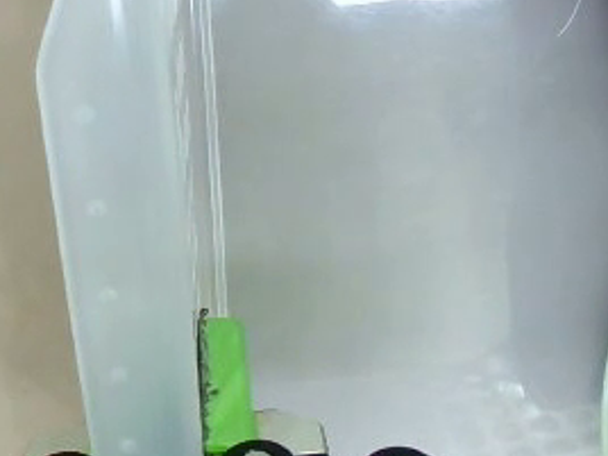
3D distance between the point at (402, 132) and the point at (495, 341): 6.2cm
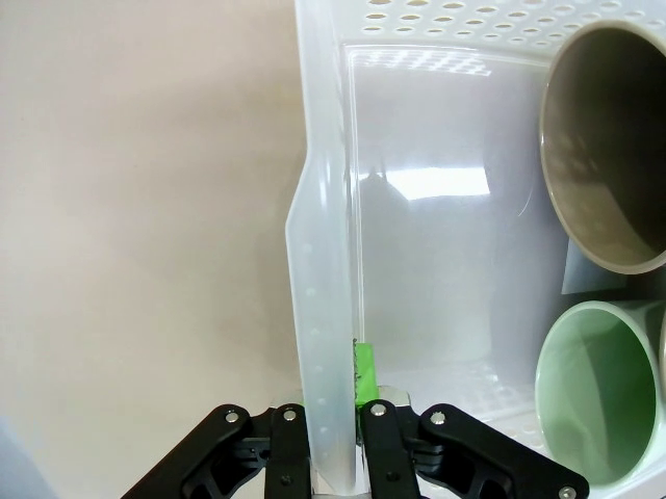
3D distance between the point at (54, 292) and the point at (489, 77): 26.2cm
